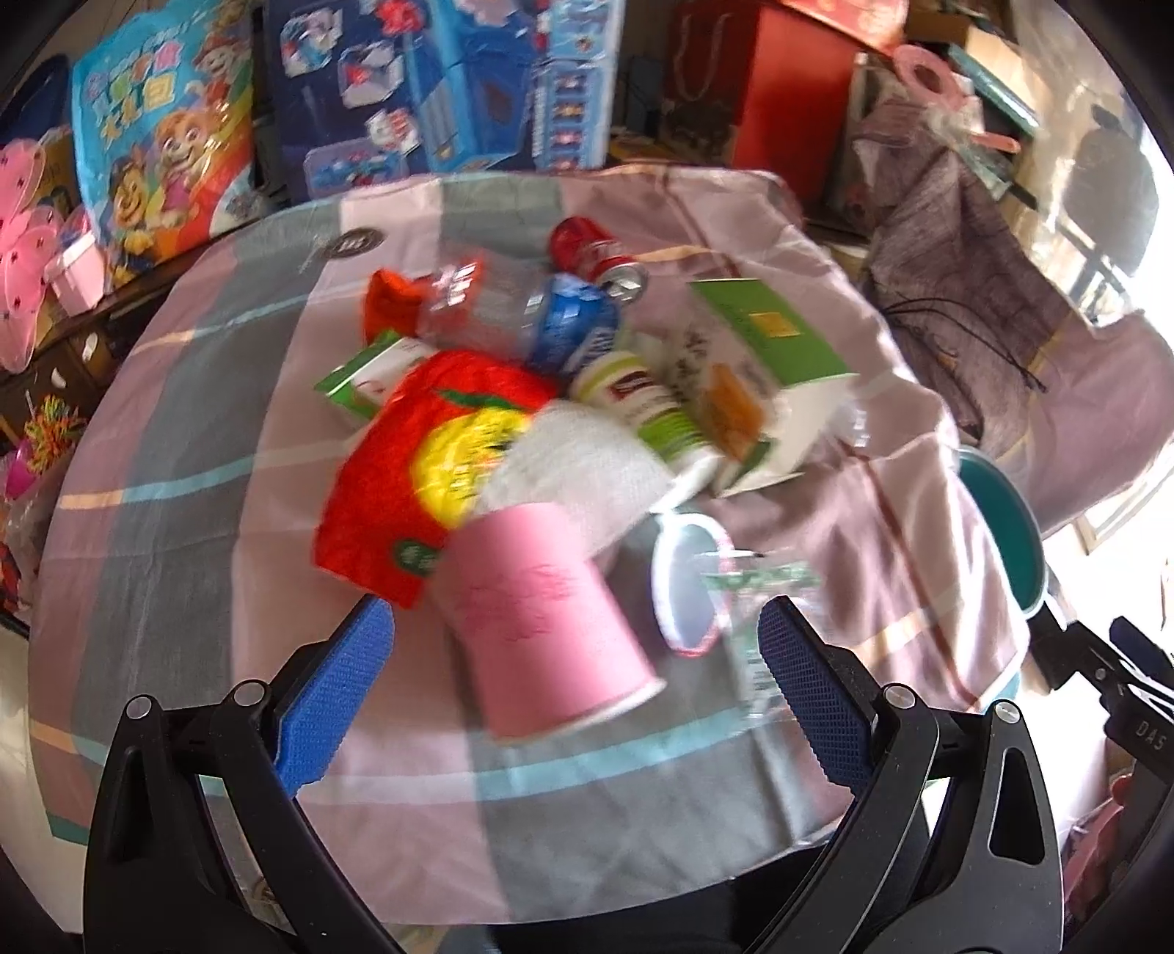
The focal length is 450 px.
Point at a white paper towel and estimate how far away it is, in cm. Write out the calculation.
Position in the image: (580, 470)
Edge pixels: (511, 445), (627, 529)
Span in the image = √((627 - 511)² + (529 - 445)²) = 143 px
Actual span ≈ 7.0 cm
Distance from the camera = focal length × actual span / span in the image = 450 × 7.0 / 143 = 22.0 cm
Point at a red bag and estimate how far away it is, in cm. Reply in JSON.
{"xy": [419, 470], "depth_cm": 19.8}
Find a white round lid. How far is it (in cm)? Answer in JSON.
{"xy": [690, 584], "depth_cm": 21.7}
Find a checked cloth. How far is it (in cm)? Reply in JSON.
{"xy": [221, 412], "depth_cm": 27.8}
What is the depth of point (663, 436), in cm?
23.4
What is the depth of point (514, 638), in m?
0.15
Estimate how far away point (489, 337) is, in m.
0.25
